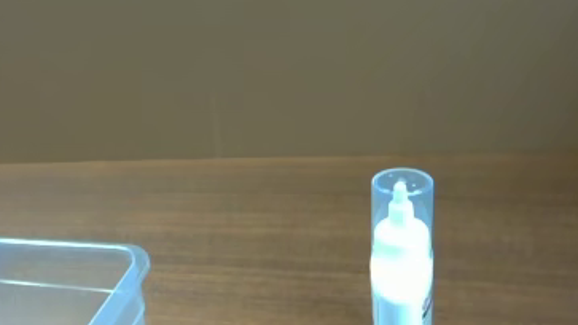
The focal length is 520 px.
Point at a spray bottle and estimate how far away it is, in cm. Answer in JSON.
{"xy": [400, 185], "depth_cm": 25.0}
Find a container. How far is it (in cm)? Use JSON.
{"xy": [40, 297], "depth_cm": 34.6}
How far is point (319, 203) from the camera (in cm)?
53.3
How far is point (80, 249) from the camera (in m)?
0.313
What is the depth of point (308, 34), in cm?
57.8
